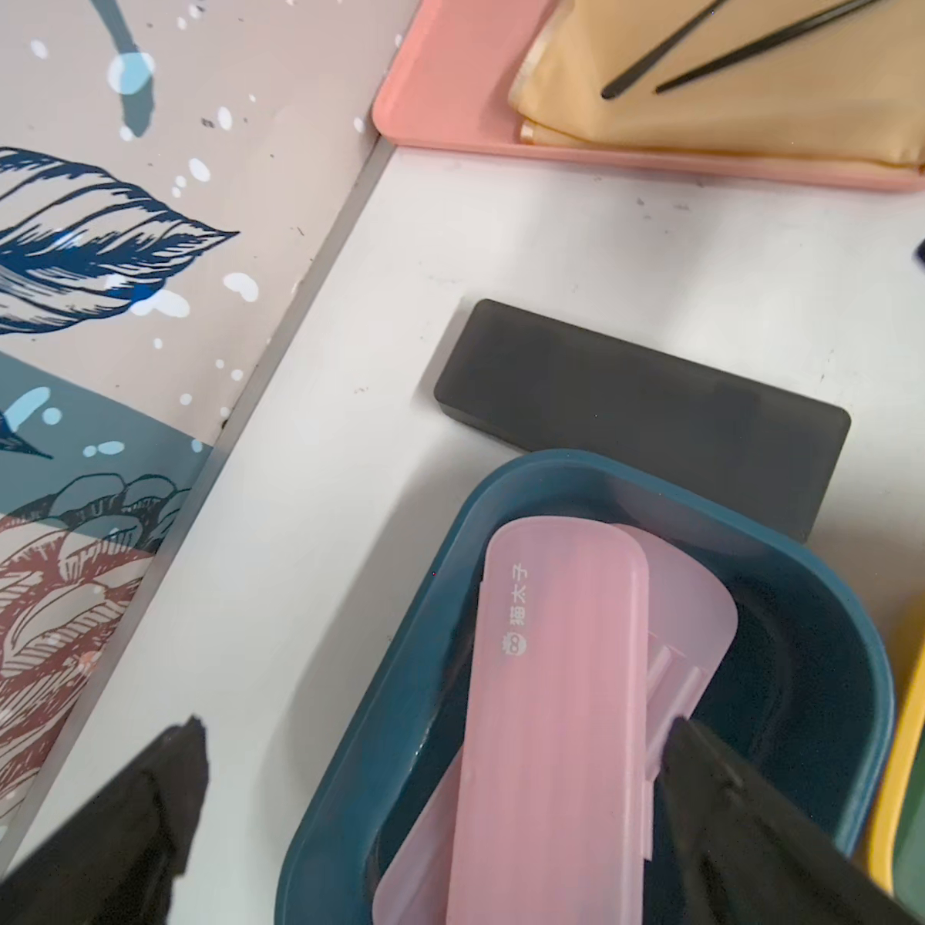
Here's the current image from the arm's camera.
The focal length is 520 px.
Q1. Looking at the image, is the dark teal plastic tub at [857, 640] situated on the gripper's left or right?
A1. right

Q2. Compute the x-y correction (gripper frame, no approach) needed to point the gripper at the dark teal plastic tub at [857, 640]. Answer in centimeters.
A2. right 14.3cm, then down 4.4cm

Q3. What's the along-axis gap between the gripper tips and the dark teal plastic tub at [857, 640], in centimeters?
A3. 6.7cm

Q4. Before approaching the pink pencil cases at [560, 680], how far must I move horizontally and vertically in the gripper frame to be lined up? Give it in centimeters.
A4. right 5.5cm, then down 9.8cm

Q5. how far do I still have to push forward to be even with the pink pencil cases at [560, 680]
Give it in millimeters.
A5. 99mm

